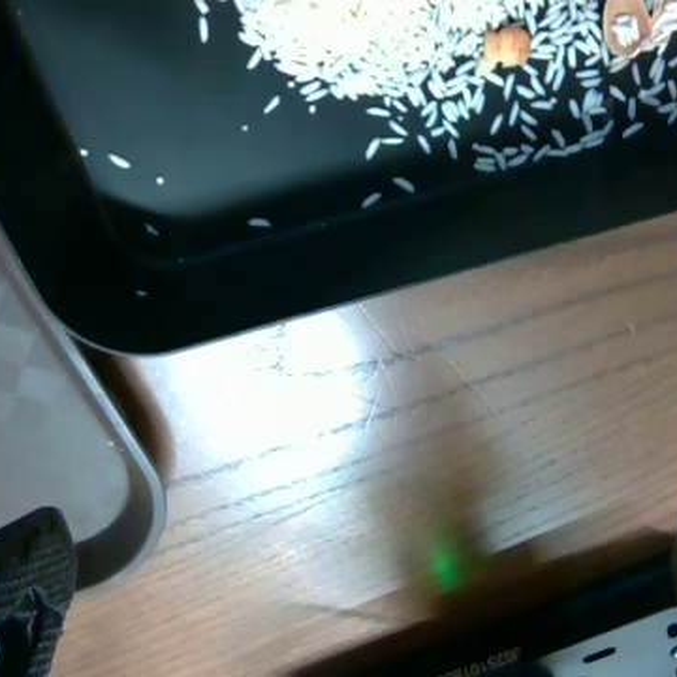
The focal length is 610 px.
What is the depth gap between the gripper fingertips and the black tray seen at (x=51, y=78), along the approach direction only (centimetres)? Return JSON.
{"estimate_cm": 10.3}
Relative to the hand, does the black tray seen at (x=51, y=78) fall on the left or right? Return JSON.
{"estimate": "left"}
